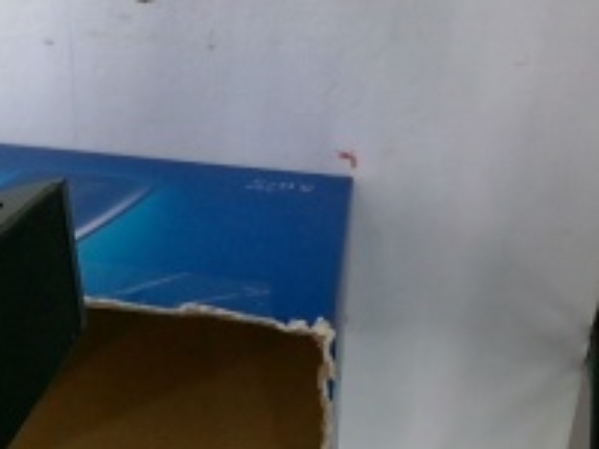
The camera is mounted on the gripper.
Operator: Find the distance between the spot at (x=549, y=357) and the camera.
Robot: Close to 38.1 centimetres.
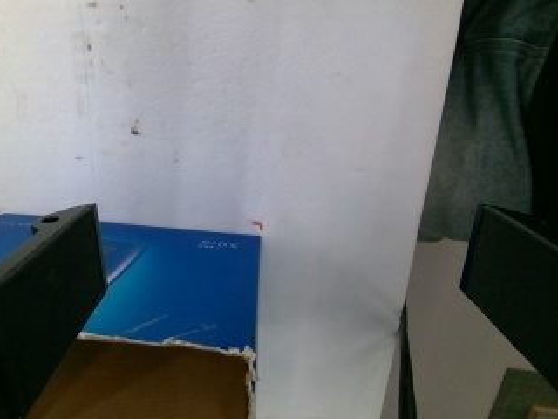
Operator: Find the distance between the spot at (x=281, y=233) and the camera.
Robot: Close to 35.2 centimetres.
